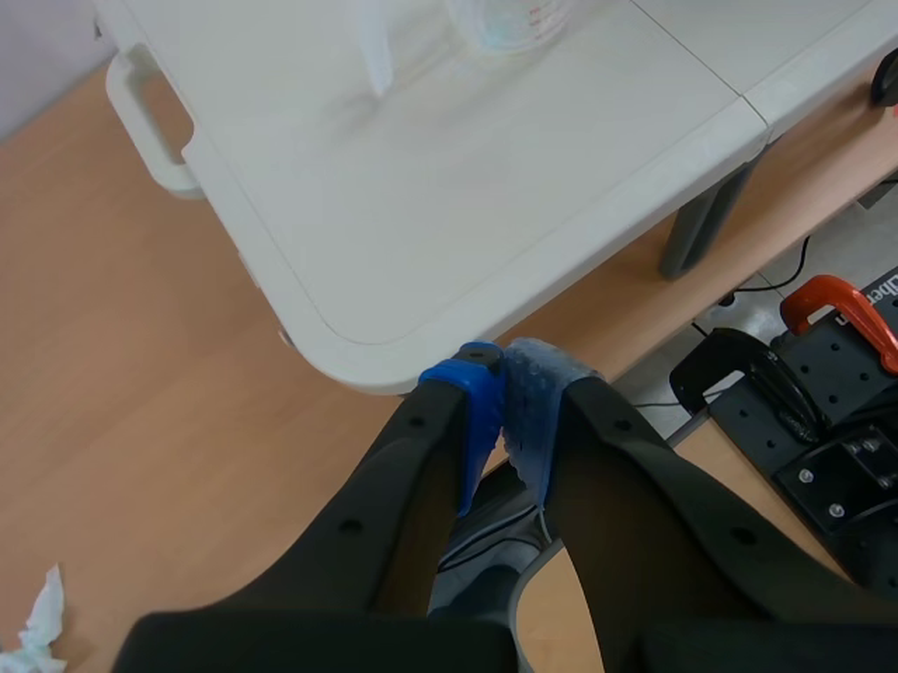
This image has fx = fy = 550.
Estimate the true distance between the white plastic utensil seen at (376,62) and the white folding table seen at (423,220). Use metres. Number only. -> 0.095
